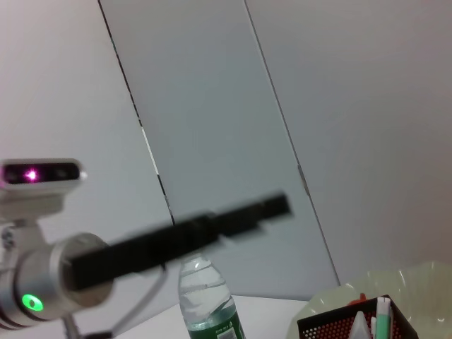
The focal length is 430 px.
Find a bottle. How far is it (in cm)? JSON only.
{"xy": [205, 299], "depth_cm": 46.8}
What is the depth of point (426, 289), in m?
0.492
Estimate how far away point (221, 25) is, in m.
0.665
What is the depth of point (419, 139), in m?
0.480
